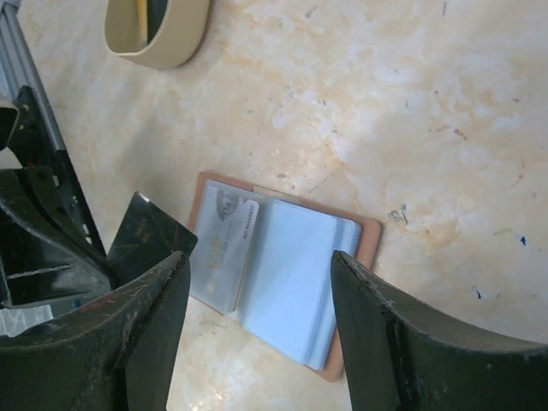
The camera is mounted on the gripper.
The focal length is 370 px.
<question>Taking the spot at pixel (352, 383) as the closer one, how much farther is the spot at pixel (63, 244)?</question>
<answer>13.9 cm</answer>
<question>How far into the scene is the spot at pixel (355, 237), counting from the camera?</question>
<answer>21.9 cm</answer>
<question>Determine whether the spot at pixel (25, 299) is located at a distance greater than 20 cm from the camera.</question>
<answer>Yes</answer>
<question>Are the camera and the spot at pixel (83, 181) separated by more than 66 cm?</question>
<answer>No</answer>
<question>Tell me the distance between the camera and the spot at pixel (295, 25).</question>
<answer>26.7 cm</answer>
<question>Guess how far the spot at pixel (4, 40) is from the lens.</question>
<answer>61.6 cm</answer>
<question>distance from the spot at pixel (63, 244) to the spot at pixel (352, 383)?</question>
<answer>22.1 cm</answer>
